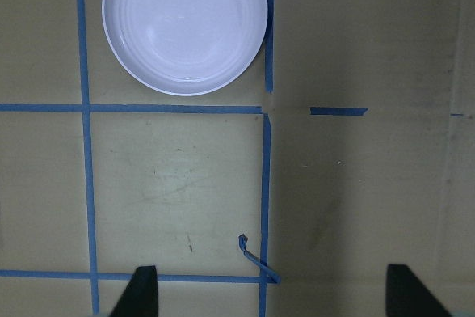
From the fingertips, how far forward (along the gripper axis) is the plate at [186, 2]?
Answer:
32.5 cm
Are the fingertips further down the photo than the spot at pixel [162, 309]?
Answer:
no
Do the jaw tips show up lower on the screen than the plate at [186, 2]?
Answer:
yes
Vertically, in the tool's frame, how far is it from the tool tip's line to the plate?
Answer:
18.9 cm up
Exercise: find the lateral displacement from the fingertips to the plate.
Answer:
8.5 cm left
